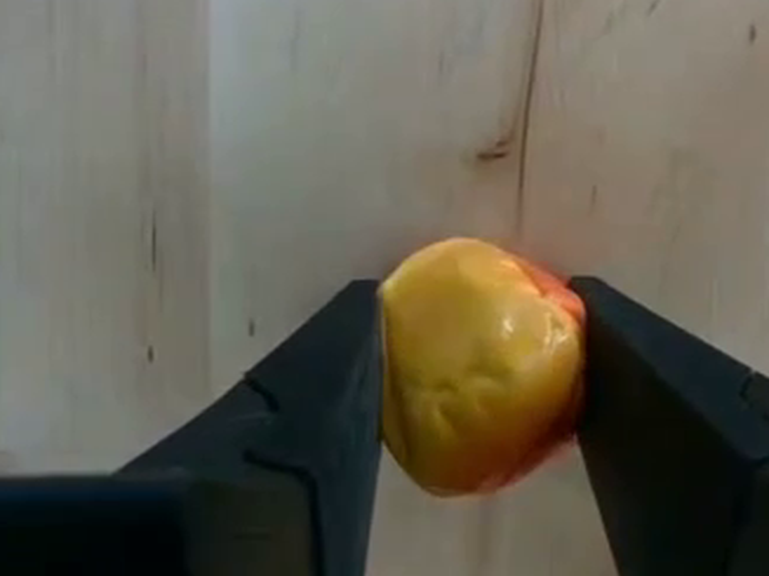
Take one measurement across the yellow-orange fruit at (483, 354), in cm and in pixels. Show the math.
True span ~ 3.1 cm
Endpoints: (482, 240), (486, 491)
Span in the image = sqrt((486 - 482)**2 + (491 - 240)**2) = 251 px
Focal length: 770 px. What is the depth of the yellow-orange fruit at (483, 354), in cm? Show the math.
Distance = focal length * true span / span in the image = 770 * 3.1 / 251 = 9.5 cm
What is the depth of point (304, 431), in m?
0.065
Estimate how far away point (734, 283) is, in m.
0.111
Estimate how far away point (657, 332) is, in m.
0.089
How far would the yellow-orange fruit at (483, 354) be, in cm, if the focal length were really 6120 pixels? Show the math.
Distance = focal length * true span / span in the image = 6120 * 3.1 / 251 = 75.6 cm
